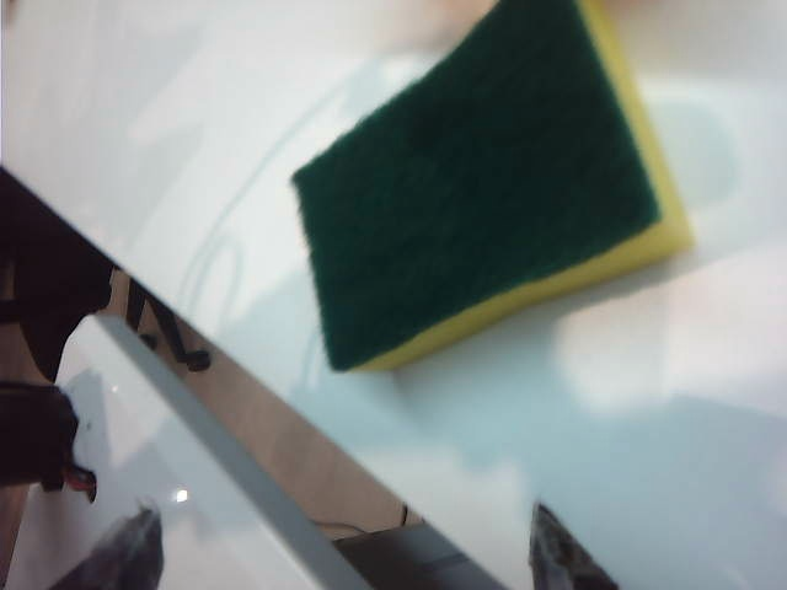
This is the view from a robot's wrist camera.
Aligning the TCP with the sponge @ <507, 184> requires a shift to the right.
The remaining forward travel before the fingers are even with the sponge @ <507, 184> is 6 centimeters.
